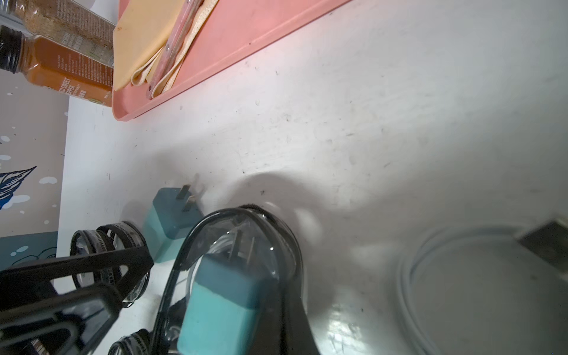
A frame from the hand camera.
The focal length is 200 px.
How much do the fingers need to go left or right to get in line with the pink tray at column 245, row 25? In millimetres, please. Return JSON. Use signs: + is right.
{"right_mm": -30}
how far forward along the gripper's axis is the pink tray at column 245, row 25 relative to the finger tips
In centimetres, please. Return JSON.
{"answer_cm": 12.6}
